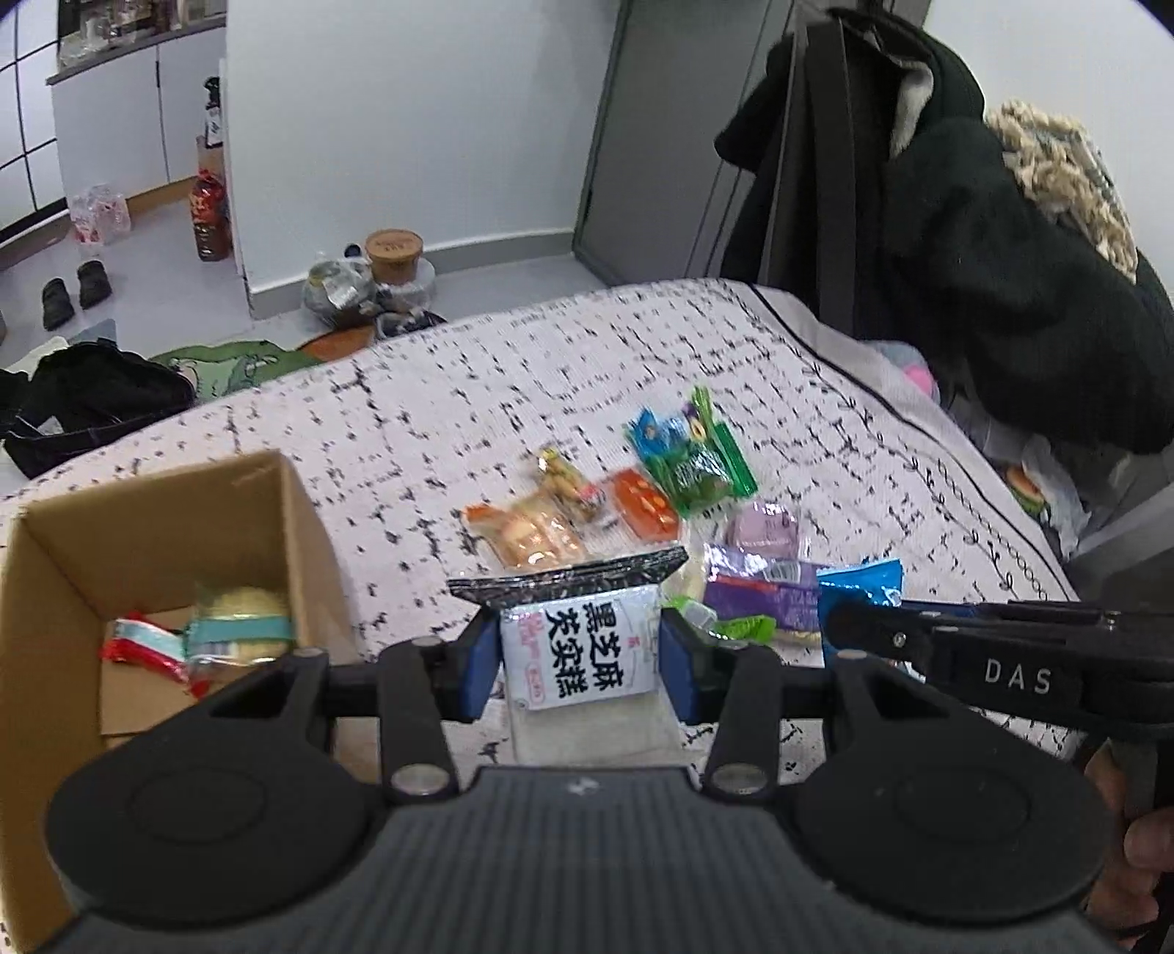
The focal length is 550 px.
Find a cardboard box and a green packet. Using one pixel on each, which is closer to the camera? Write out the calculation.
Cardboard box: at (181, 521), depth ≈ 20.4 cm
Green packet: at (690, 455), depth ≈ 32.5 cm
Depths: 20.4 < 32.5
Closer: cardboard box
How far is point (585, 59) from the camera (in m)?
1.070
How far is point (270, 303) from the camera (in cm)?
112.8
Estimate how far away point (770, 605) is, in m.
0.275
